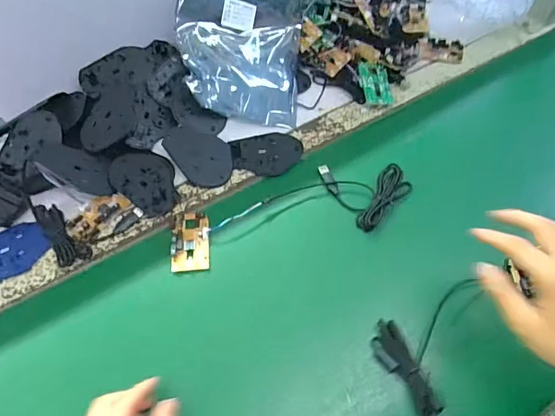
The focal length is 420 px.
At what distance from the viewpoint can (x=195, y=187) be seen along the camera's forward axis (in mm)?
581

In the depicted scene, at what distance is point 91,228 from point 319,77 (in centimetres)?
41.6

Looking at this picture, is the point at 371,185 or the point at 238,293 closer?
the point at 238,293

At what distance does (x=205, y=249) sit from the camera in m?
0.526

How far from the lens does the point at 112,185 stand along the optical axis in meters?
0.574

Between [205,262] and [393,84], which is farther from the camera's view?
[393,84]

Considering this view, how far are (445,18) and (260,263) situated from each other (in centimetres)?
61.8

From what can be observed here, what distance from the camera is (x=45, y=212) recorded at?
0.563 m

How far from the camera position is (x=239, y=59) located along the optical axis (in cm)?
65.5

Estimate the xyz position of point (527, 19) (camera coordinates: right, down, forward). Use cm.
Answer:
(46.9, -35.4, 78.1)

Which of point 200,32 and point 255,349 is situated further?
point 200,32

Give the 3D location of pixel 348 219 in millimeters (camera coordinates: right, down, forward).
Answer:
(92, 15, 543)

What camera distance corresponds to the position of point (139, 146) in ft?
2.033

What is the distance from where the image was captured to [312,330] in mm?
473

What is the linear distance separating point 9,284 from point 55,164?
0.161m

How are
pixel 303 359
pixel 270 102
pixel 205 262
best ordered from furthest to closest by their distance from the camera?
pixel 270 102
pixel 205 262
pixel 303 359

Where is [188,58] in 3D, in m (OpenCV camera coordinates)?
(-0.134, -0.226, 0.640)

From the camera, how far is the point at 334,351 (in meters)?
0.458

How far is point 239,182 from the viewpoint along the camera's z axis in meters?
0.584

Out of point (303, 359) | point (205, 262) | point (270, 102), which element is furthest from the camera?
point (270, 102)

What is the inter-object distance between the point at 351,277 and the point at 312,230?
79 millimetres

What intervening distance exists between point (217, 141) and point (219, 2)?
0.744 feet

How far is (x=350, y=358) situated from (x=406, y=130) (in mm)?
357
